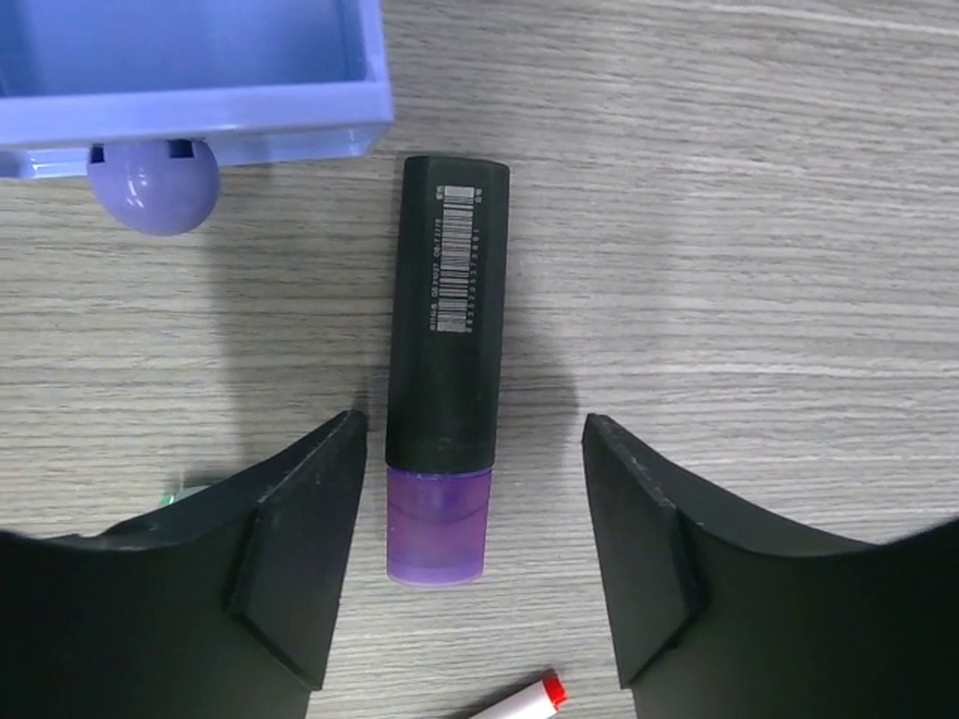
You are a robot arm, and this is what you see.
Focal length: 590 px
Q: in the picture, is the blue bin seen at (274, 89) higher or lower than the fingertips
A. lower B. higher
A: B
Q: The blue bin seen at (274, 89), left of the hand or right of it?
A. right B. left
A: B
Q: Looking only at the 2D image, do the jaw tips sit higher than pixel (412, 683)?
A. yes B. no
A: A
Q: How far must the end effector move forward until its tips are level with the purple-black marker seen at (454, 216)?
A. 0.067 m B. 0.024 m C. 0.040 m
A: B
